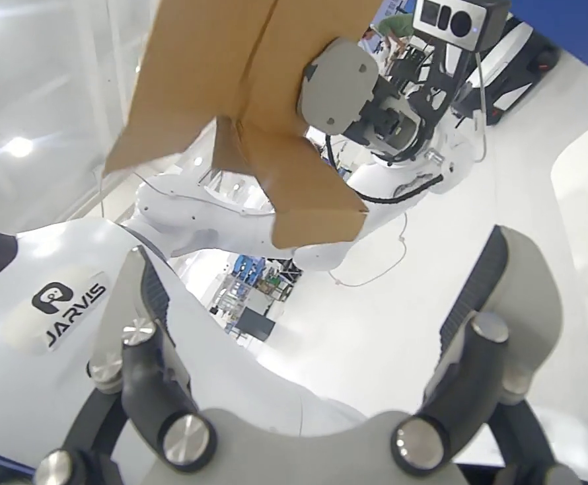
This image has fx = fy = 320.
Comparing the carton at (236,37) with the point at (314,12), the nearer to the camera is the carton at (236,37).
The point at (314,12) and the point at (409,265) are 246.7 centimetres apart.
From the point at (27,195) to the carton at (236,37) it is 566.6 centimetres.
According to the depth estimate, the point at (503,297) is 7.9 centimetres from the camera.
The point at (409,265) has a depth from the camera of 243.3 centimetres.
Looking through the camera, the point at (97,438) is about 7.4 centimetres away.
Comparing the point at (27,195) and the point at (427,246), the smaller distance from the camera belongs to the point at (427,246).
